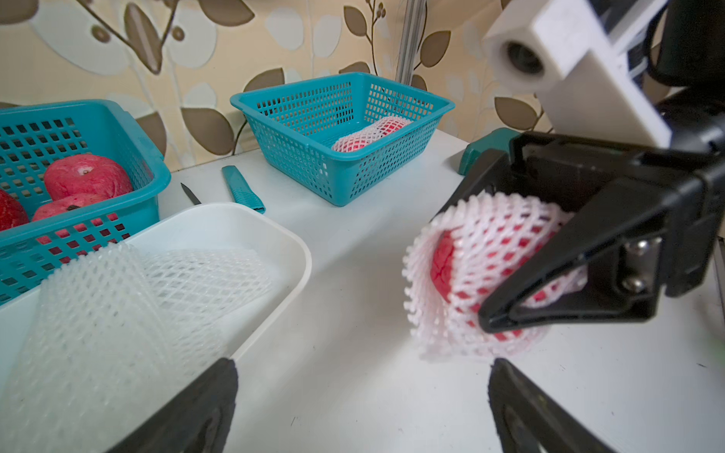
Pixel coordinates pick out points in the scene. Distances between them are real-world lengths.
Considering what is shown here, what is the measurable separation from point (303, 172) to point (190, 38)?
254 mm

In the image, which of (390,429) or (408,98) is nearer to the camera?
(390,429)

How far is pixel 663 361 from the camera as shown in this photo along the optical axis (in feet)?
0.899

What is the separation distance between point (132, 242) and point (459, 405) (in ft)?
1.041

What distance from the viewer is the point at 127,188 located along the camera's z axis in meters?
0.318

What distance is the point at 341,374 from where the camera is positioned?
0.232m

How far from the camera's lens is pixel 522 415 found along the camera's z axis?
0.247 ft

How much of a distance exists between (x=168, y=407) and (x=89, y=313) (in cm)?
17.4

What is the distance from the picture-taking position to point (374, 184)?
0.441m

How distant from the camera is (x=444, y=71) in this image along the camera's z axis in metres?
0.685

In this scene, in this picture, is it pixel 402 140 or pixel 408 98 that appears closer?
pixel 402 140

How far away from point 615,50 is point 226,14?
50.3 cm

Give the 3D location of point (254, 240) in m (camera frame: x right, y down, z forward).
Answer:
(-0.120, 0.015, 0.286)

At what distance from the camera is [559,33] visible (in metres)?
0.101

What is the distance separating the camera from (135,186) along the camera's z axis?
0.333 meters

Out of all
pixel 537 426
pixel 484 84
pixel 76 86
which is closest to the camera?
pixel 537 426

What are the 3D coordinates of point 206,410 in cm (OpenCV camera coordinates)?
(-4.7, 5.2, 7.8)

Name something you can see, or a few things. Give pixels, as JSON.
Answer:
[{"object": "netted apple", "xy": [442, 258]}]
